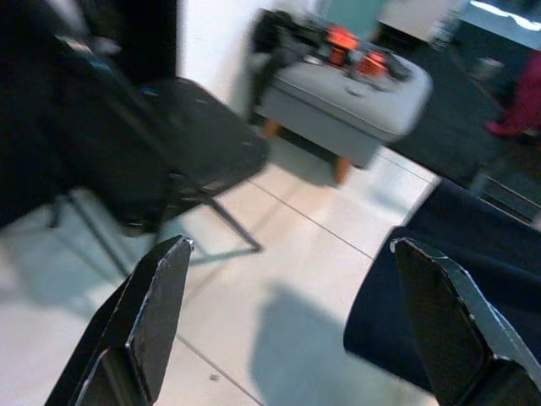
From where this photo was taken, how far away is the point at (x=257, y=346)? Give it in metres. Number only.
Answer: 0.832
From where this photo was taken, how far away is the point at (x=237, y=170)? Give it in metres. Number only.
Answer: 0.752
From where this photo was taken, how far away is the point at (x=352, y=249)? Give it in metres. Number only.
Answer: 1.094
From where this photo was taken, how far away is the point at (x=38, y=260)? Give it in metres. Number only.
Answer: 0.829
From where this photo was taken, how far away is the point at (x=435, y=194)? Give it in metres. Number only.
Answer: 0.593
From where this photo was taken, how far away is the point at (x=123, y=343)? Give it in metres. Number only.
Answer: 0.065
